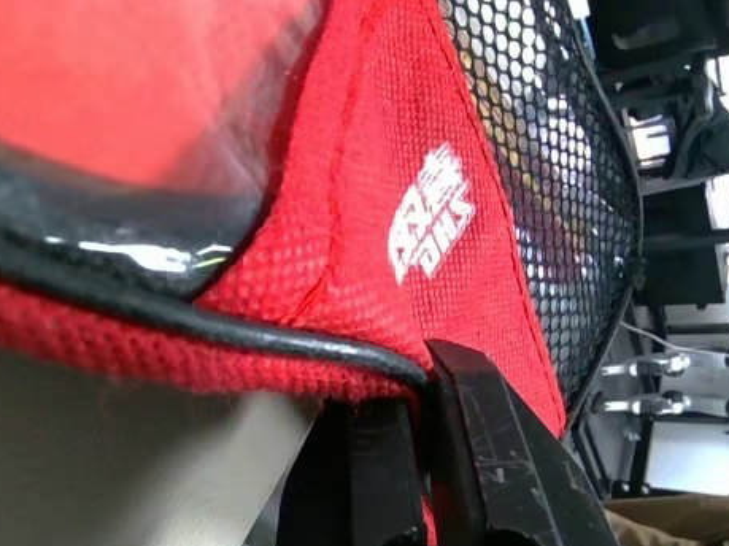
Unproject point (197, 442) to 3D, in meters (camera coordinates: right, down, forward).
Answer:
(-0.032, 0.033, 0.120)

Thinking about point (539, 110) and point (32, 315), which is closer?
point (32, 315)

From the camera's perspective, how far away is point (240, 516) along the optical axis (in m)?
0.129

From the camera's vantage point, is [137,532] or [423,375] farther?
[137,532]

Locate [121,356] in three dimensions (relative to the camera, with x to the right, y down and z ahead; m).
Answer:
(-0.027, 0.009, 0.068)

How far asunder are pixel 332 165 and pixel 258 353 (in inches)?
1.08

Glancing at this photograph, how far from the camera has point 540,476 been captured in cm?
6.7

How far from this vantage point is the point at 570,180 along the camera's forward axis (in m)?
0.194

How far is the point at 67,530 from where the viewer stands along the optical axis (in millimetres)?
102

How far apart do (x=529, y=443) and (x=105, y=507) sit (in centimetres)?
7.7

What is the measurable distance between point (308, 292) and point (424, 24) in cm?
7.8

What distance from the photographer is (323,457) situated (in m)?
0.066

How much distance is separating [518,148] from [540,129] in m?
0.014

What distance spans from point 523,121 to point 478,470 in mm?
126

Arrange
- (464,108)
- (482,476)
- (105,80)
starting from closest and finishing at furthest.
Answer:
(482,476), (105,80), (464,108)

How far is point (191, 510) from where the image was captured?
0.119m

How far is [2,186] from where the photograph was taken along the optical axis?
6.9 cm

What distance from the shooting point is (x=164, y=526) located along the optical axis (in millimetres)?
114

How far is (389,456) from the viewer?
66 mm

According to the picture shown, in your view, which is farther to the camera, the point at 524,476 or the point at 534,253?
the point at 534,253

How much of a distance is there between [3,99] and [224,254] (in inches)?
1.56

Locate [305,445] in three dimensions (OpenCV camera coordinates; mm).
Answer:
(-6, 19, 68)

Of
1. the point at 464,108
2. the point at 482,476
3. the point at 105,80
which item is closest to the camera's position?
the point at 482,476
